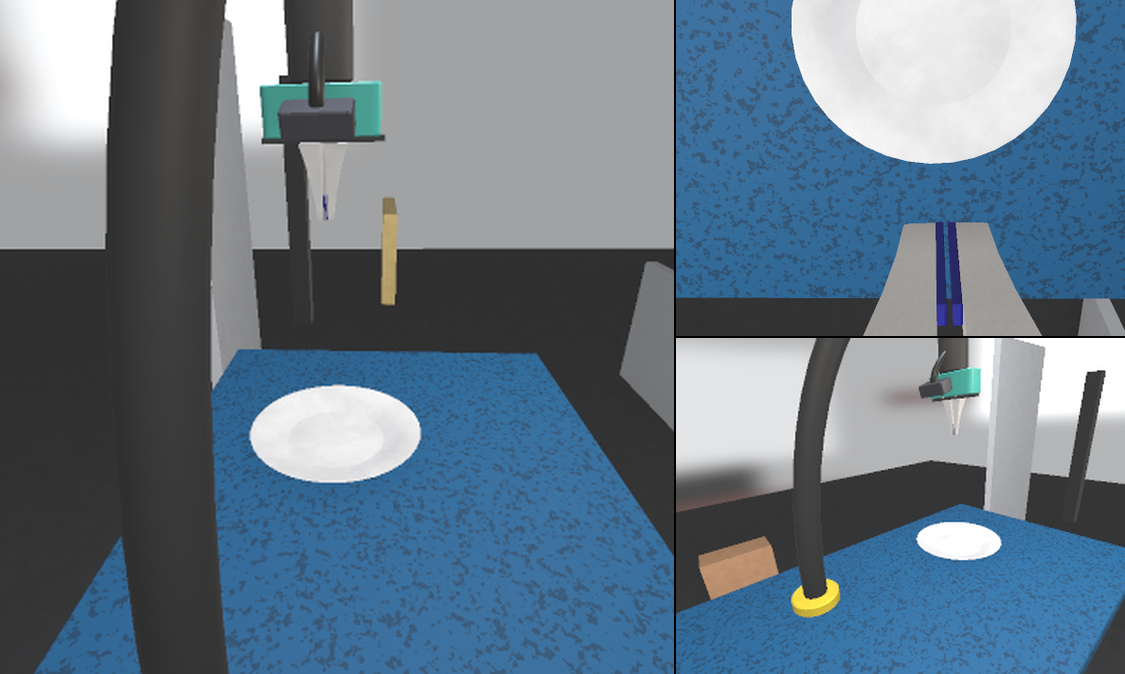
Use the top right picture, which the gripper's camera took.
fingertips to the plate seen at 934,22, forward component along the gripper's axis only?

Roughly 284 mm ahead of the tips.

